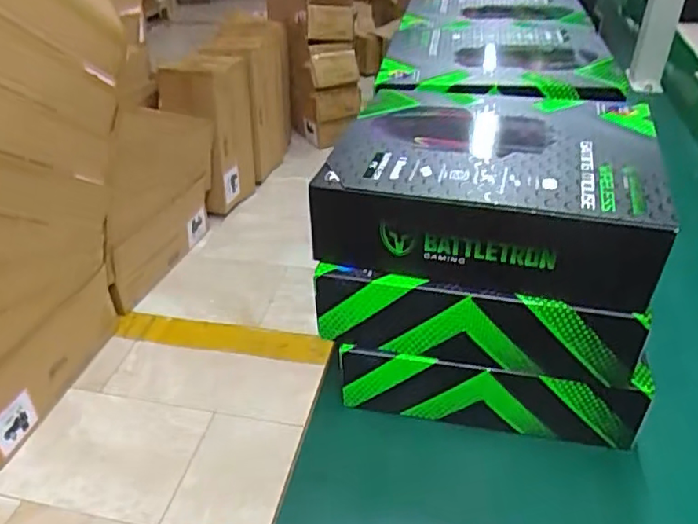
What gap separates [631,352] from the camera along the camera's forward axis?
31.9 centimetres

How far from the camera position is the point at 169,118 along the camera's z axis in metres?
1.488

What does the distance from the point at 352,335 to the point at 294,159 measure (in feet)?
6.292

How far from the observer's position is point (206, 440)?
1.266 meters

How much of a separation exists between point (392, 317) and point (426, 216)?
7.0 centimetres

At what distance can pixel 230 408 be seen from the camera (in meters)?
1.318

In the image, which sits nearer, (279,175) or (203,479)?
(203,479)

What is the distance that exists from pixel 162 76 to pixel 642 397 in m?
1.618

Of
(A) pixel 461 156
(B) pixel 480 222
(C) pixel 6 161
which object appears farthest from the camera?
(C) pixel 6 161

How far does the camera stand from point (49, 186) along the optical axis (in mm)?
1185

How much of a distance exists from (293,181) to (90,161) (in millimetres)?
947

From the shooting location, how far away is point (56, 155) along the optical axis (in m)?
1.180

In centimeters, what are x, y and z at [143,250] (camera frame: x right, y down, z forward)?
(-55.5, -3.2, 154.7)

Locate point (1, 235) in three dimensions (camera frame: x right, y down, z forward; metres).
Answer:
(-0.675, -0.052, 1.104)

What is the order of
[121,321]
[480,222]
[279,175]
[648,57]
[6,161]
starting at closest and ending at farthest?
[480,222] < [648,57] < [6,161] < [121,321] < [279,175]

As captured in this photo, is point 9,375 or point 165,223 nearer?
point 9,375

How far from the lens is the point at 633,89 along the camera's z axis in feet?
2.773

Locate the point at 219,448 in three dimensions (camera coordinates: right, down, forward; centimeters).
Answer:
(-28.1, 40.5, 124.1)

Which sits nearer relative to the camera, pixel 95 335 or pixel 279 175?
pixel 95 335

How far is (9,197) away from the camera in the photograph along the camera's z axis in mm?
1110

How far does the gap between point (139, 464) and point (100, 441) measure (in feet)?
0.373

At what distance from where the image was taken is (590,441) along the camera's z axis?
36.3cm

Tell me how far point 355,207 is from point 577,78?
229 millimetres
